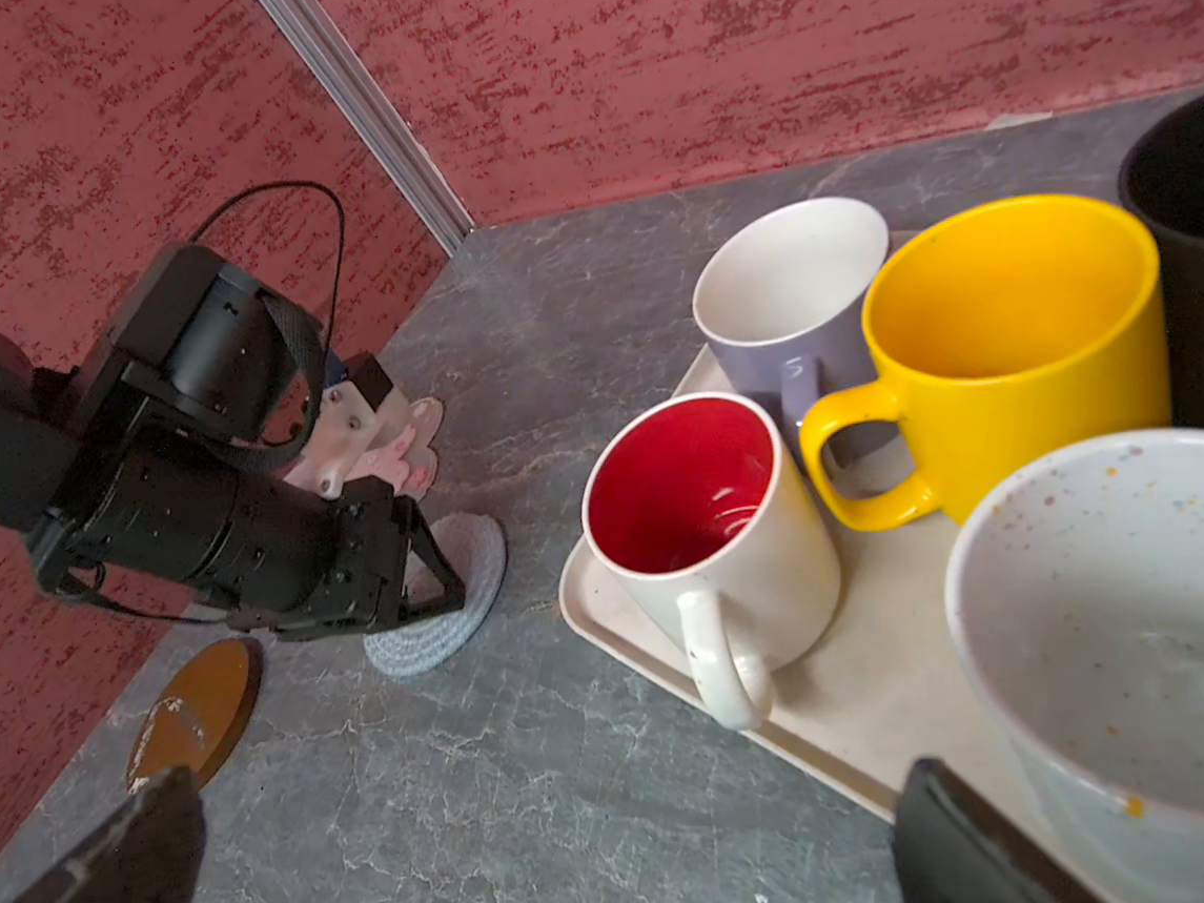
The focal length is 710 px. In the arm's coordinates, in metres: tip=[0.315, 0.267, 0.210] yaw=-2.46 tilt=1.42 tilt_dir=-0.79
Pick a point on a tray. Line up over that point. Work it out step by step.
Tray: pixel (877, 701)
Spot straight below the gripper: below the picture
Error right in the picture: about 0.028 m
Error up in the picture: about 0.102 m
Picture right, in the arm's axes = (cos(yaw), sin(yaw)) = (cos(-2.46), sin(-2.46)) = (-0.777, -0.630)
Picture up, in the arm's axes = (-sin(yaw), cos(yaw)) = (0.630, -0.777)
Move = error right * picture right + error up * picture up = 0.028 * (-0.777, -0.630) + 0.102 * (0.630, -0.777) = (0.043, -0.097) m
New position = tip + move = (0.315, 0.267) + (0.043, -0.097) = (0.358, 0.170) m
Length of the move = sqrt(0.043^2 + (-0.097)^2) = 0.106 m
Lined up before moving (within 0.02 m)? 0.106 >= 0.02, so no
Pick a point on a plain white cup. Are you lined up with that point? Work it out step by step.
Plain white cup: pixel (701, 517)
Spot straight below the gripper: below the picture
Error right in the picture: about -0.010 m
Error up in the picture: about 0.186 m
Picture right, in the arm's axes = (cos(yaw), sin(yaw)) = (cos(-2.46), sin(-2.46)) = (-0.777, -0.630)
Picture up, in the arm's axes = (-sin(yaw), cos(yaw)) = (0.630, -0.777)
Move = error right * picture right + error up * picture up = -0.010 * (-0.777, -0.630) + 0.186 * (0.630, -0.777) = (0.125, -0.138) m
New position = tip + move = (0.315, 0.267) + (0.125, -0.138) = (0.440, 0.129) m
Length of the move = sqrt(0.125^2 + (-0.138)^2) = 0.186 m
Lined up (within 0.02 m)? 0.186 >= 0.02, so no
